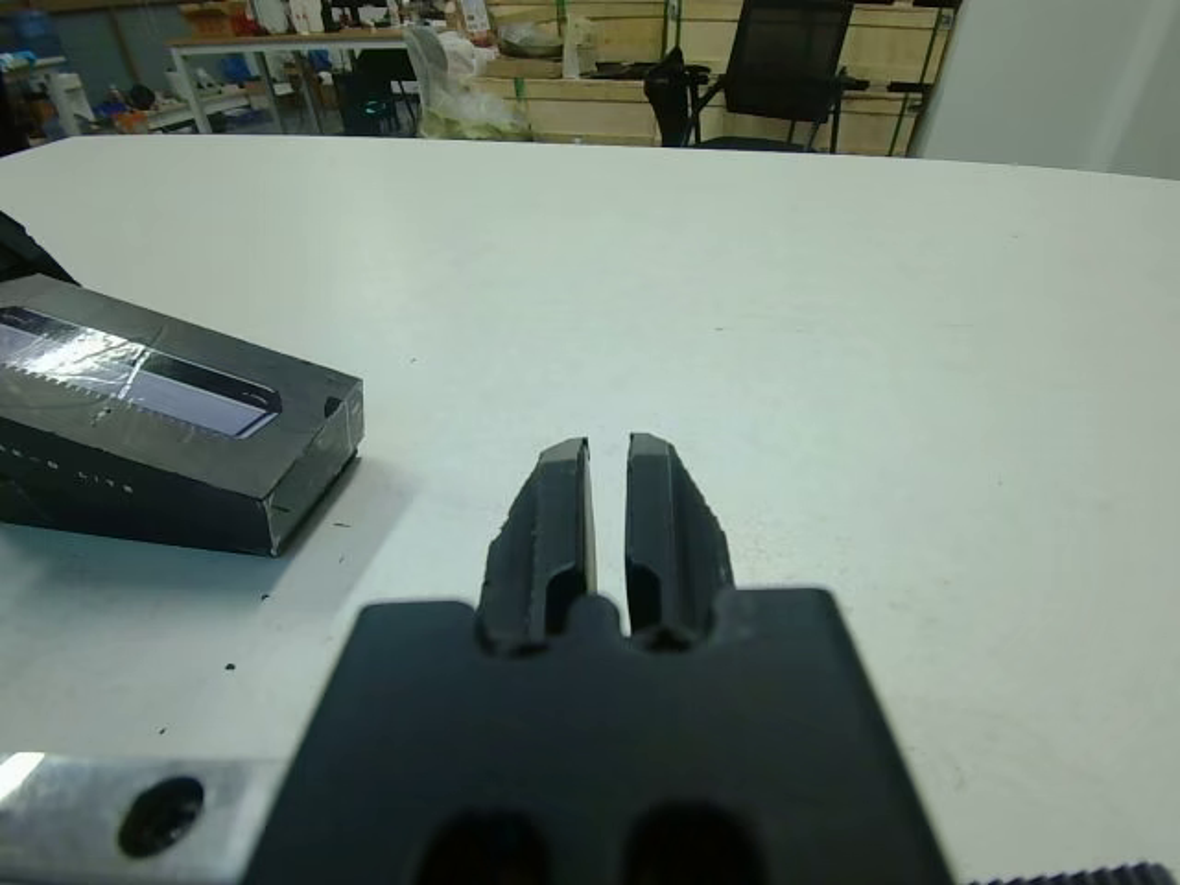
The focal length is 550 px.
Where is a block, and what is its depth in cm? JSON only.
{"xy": [159, 428], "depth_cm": 14.6}
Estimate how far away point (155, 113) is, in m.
3.37
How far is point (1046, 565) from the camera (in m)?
0.15
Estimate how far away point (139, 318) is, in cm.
16.7
